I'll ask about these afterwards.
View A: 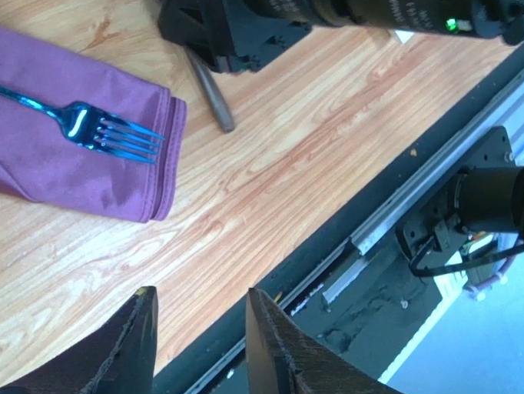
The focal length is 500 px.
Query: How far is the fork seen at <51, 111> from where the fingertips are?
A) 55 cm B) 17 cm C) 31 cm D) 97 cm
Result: B
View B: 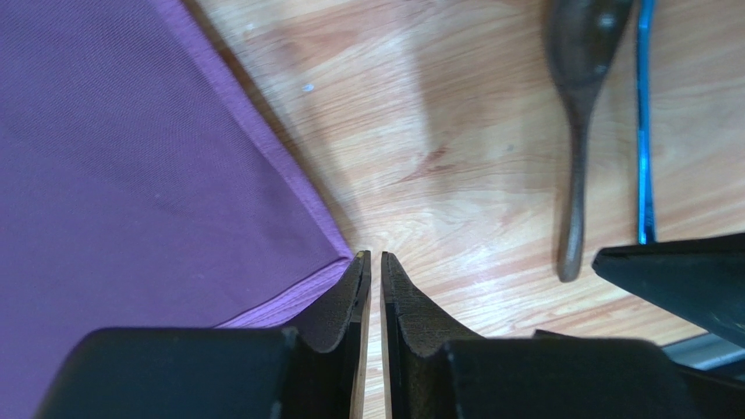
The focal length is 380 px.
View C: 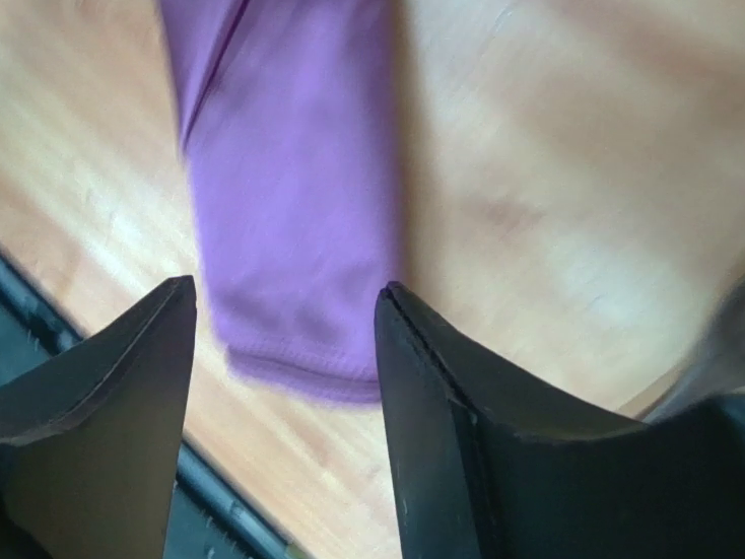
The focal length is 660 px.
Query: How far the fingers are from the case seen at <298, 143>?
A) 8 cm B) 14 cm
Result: A
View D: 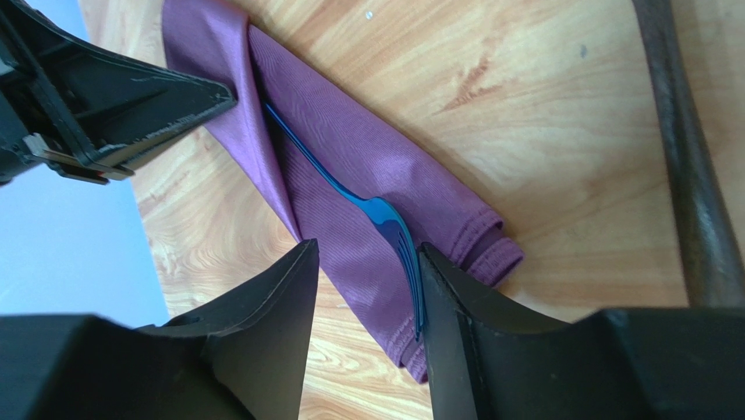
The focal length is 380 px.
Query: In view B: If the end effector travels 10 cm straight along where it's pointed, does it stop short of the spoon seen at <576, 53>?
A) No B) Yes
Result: A
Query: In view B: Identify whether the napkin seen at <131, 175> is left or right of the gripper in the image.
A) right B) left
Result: B
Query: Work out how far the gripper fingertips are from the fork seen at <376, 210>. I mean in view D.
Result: 2 cm
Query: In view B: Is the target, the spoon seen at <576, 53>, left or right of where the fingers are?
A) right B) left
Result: A
